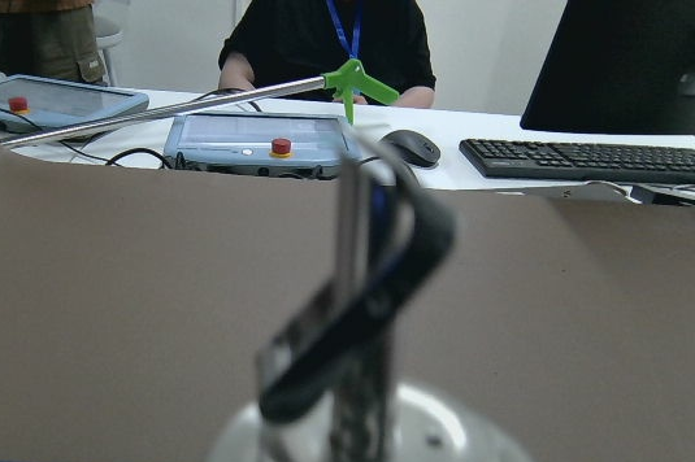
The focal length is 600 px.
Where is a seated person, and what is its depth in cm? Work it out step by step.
Position in the image: (325, 39)
Endpoints: (220, 54), (429, 54)
Size in the image = 429 - 220 = 209 px
Physical size: about 55.3 cm
Depth = focal length * physical size / size in the image = 600 * 55.3 / 209 = 158.8 cm
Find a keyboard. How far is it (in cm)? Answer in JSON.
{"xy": [591, 158], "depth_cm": 99.4}
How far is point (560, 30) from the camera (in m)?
0.633
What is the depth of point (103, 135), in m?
0.975
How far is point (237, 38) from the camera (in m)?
1.588
